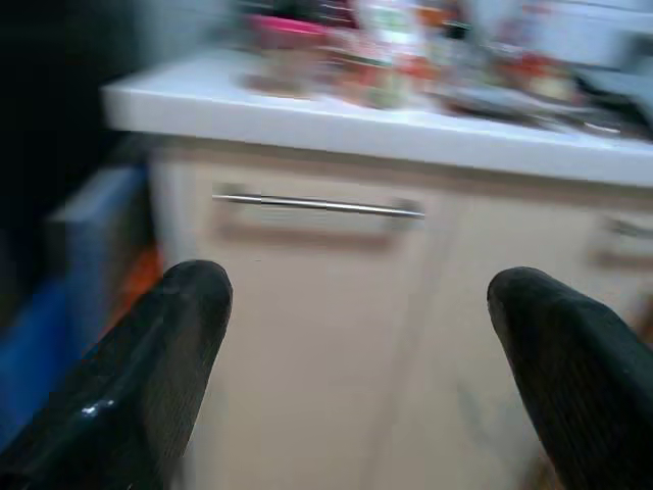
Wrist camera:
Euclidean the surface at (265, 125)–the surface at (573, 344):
14 in
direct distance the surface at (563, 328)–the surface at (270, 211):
15 in
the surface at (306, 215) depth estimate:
18 in
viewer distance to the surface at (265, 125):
15 in
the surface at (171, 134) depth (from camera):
15 in
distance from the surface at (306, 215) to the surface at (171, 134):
6 in
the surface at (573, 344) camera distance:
3 in
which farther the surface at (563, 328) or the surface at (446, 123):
the surface at (446, 123)
